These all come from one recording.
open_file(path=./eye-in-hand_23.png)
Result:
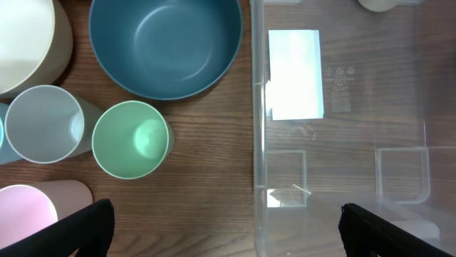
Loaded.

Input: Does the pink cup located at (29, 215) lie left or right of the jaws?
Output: Confirmed: left.
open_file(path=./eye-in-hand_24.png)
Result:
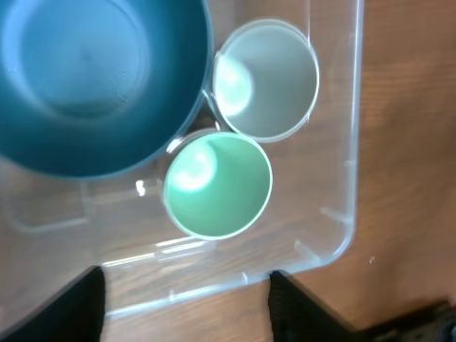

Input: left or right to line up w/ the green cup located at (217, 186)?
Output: right
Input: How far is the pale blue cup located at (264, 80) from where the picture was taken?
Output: Maybe 268 millimetres.
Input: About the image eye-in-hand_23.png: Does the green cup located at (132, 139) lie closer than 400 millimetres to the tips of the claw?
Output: yes
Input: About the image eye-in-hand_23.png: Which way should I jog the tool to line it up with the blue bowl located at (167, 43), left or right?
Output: Pretty sure it's left.
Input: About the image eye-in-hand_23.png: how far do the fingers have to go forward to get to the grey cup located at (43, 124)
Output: That'd be 169 millimetres.
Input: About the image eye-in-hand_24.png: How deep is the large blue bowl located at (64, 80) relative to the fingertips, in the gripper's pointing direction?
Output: About 187 millimetres along the axis.
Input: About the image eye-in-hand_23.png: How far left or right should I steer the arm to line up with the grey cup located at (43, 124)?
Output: Best guess: 215 millimetres to the left.
